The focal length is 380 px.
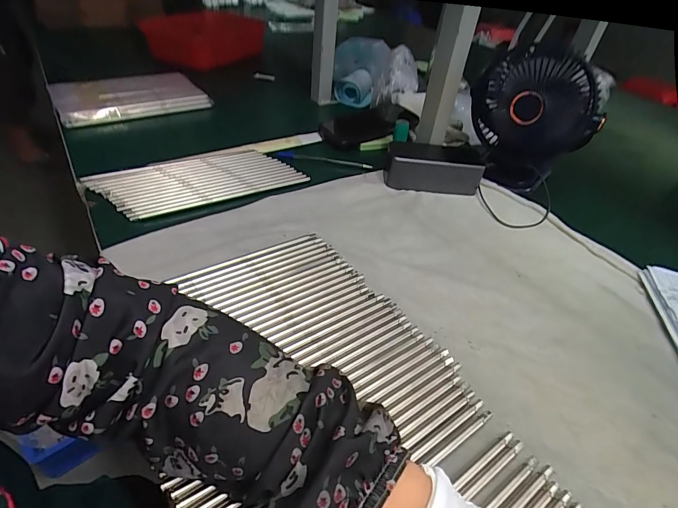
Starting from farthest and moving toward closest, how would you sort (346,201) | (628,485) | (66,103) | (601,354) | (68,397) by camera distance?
(66,103) → (346,201) → (601,354) → (628,485) → (68,397)

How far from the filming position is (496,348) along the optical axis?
352mm

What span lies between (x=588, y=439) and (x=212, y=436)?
11.06 inches

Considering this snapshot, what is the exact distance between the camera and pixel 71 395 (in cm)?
18.9

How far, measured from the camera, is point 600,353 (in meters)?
0.36

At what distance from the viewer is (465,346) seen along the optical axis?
1.155ft

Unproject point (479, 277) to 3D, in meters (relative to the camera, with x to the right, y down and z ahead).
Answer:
(0.154, 0.026, 0.416)

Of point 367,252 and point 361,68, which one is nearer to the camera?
point 367,252

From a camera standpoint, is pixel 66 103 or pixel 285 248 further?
pixel 66 103

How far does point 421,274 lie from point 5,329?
34.5 centimetres

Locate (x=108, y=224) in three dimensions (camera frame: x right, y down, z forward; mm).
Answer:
(-269, -34, 445)

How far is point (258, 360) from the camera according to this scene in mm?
212

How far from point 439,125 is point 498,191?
0.426ft

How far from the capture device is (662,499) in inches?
10.49

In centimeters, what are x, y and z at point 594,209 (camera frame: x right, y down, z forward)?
(64.5, -11.3, 96.2)

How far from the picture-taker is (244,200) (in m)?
0.49

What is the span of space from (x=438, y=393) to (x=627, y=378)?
17.9 centimetres

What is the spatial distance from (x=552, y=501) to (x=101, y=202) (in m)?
0.53

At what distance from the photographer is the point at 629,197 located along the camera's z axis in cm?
93.6

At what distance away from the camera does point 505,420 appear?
11.72 inches

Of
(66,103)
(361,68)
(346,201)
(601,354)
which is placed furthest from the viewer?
(361,68)

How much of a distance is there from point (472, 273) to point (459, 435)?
0.613 ft

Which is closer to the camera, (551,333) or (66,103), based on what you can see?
(551,333)
